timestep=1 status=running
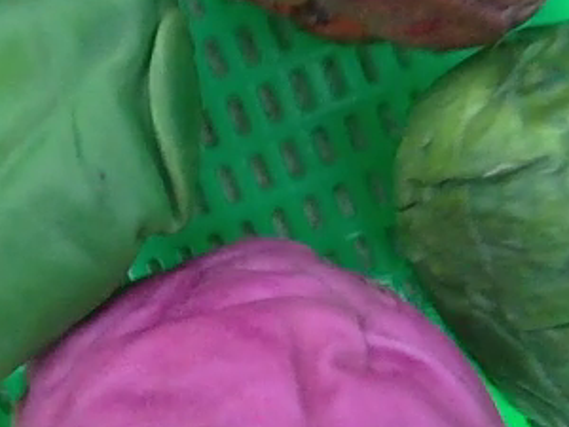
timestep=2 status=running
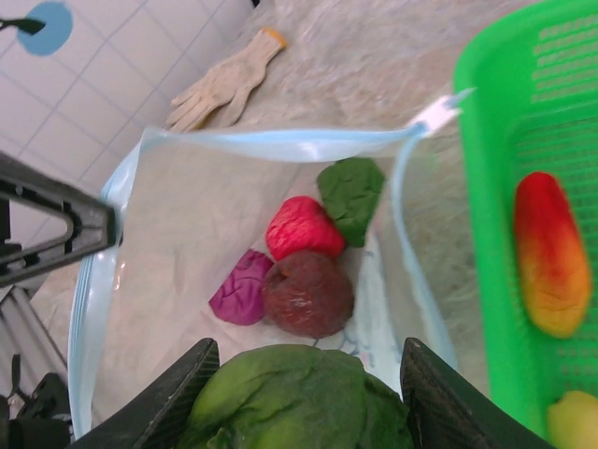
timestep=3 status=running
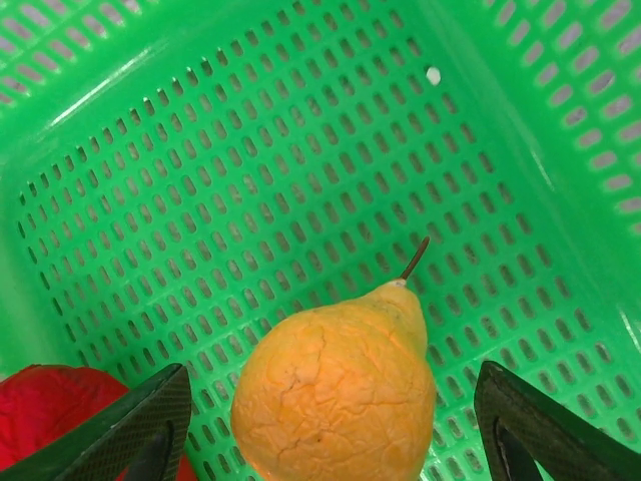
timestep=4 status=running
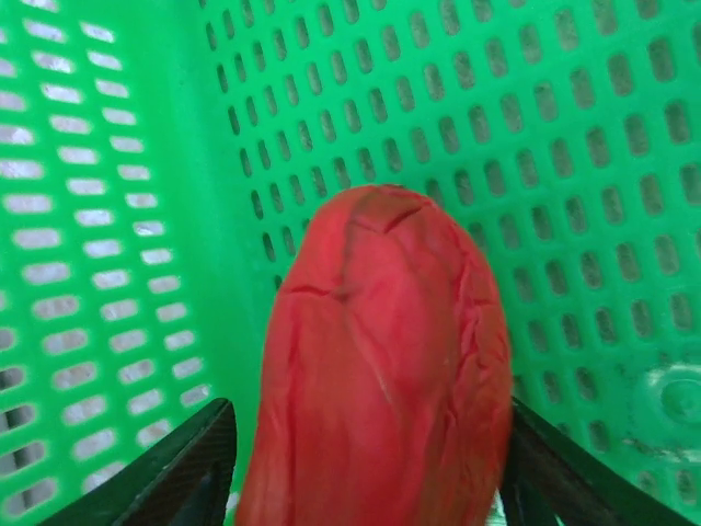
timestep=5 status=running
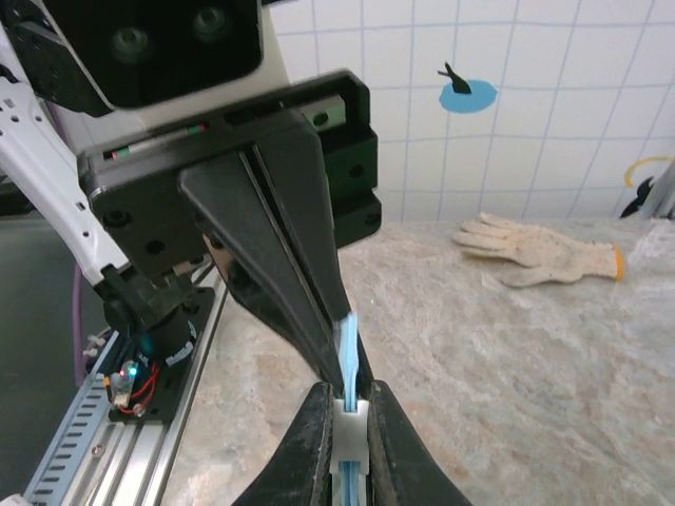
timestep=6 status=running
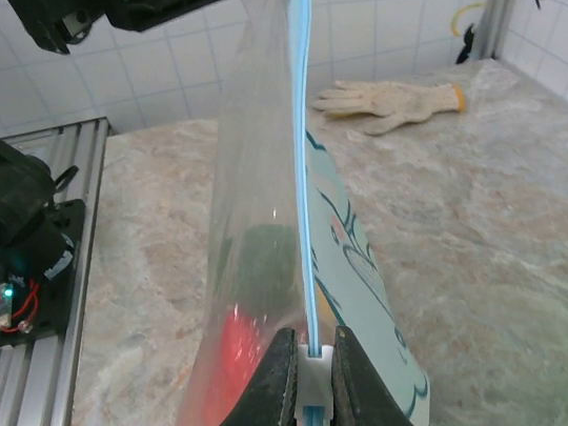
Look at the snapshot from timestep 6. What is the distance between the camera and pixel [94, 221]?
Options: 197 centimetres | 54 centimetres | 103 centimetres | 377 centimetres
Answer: 54 centimetres
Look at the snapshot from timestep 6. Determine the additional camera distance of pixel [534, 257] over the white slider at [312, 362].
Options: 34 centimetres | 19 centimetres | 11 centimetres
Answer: 34 centimetres
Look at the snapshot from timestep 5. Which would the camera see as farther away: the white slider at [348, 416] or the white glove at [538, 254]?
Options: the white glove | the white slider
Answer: the white glove
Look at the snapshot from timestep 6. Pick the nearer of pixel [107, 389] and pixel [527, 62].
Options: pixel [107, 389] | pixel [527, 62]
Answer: pixel [107, 389]
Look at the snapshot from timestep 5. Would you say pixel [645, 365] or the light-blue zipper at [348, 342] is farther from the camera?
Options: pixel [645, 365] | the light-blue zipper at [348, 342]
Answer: pixel [645, 365]
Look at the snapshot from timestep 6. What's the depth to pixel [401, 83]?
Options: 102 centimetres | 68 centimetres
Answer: 68 centimetres
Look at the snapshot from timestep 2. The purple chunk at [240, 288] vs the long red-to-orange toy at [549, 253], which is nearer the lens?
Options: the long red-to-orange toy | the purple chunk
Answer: the long red-to-orange toy
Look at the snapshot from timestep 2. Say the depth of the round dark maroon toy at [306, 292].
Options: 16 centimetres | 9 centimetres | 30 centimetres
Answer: 30 centimetres
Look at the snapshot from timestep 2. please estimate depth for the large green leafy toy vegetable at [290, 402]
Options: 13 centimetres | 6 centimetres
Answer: 6 centimetres
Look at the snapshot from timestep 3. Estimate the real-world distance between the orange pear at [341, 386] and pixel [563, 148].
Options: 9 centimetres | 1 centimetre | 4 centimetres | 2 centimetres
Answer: 9 centimetres
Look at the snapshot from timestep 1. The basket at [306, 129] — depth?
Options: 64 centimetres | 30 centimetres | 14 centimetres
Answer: 14 centimetres
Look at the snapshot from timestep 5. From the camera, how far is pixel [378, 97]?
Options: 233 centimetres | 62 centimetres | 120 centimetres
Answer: 62 centimetres
